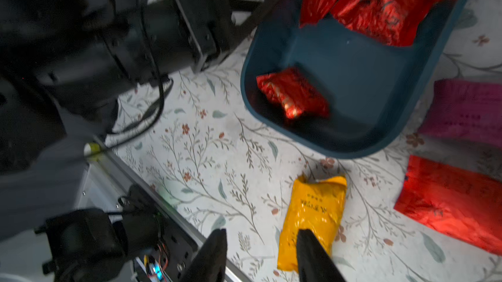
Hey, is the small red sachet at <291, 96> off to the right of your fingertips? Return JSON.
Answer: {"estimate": true}
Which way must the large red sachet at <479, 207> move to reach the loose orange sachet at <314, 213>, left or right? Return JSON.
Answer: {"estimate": "left"}
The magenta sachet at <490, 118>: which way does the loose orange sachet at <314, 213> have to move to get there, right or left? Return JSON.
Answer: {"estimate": "right"}
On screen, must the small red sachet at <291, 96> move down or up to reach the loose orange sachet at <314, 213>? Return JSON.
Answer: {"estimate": "down"}
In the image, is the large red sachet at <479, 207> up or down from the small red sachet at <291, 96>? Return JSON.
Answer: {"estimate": "down"}
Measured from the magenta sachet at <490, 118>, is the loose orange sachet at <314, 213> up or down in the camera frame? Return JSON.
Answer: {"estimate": "down"}
